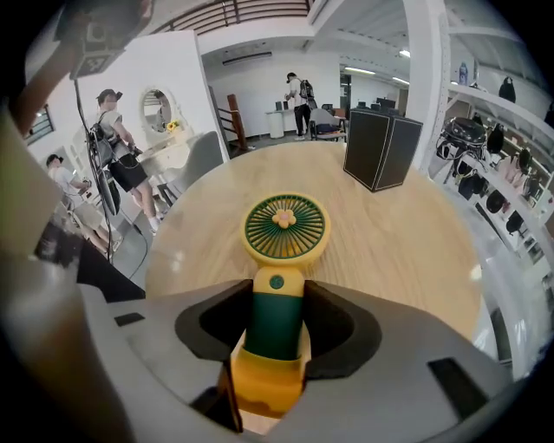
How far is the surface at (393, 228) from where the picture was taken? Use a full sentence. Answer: In camera coordinates, the surface at (393, 228) has a depth of 0.137m.
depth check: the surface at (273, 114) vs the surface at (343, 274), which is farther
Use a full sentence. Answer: Ranking the surface at (273, 114) and the surface at (343, 274) by depth, the farther comes out as the surface at (273, 114).
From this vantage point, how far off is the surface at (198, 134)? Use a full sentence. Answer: From where the picture was taken, the surface at (198, 134) is about 1.296m away.
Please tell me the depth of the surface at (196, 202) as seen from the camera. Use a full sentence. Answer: In this image, the depth of the surface at (196, 202) is roughly 0.244m.
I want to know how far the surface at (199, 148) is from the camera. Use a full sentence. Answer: The distance from the camera to the surface at (199, 148) is 0.601m.
